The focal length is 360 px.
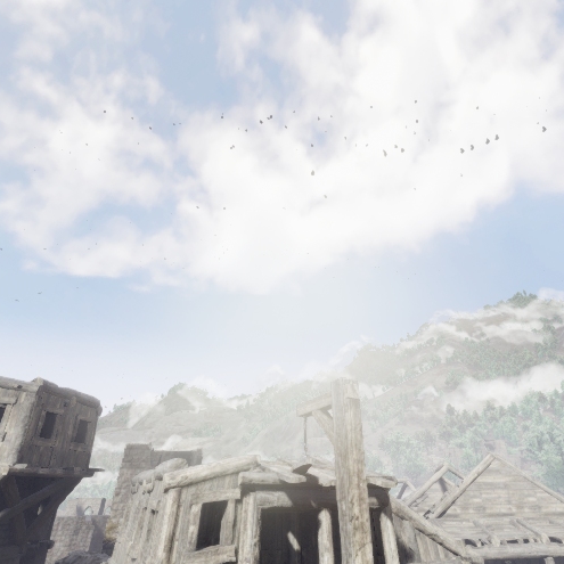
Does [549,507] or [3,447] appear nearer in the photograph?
[3,447]

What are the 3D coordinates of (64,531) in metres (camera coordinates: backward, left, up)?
(-41.20, 21.89, -25.43)

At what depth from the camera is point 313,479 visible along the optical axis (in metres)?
10.8

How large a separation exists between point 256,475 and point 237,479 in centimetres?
58

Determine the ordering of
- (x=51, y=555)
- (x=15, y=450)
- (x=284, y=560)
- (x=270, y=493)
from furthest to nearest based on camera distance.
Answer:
(x=51, y=555)
(x=15, y=450)
(x=284, y=560)
(x=270, y=493)

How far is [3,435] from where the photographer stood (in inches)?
569

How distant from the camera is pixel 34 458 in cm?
1505

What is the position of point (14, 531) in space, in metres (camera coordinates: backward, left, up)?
(-16.35, 10.61, -9.98)

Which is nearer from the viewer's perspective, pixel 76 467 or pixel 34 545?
pixel 76 467

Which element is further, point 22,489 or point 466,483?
point 466,483

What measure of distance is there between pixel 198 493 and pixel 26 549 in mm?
13033

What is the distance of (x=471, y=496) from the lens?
20.4 m

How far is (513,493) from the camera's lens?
20207mm

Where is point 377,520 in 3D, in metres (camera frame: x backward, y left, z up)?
(-13.70, -3.62, -8.66)

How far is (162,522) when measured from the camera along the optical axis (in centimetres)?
955

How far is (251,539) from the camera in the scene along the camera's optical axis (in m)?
9.88

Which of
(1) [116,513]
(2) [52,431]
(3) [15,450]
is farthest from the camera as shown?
(1) [116,513]

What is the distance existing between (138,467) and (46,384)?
16.1 metres

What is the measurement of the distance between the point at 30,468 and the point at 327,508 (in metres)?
11.2

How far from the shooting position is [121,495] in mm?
27631

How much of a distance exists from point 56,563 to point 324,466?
1862 centimetres

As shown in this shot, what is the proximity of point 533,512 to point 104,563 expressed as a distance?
69.4ft

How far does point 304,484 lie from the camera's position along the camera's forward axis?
10892 mm
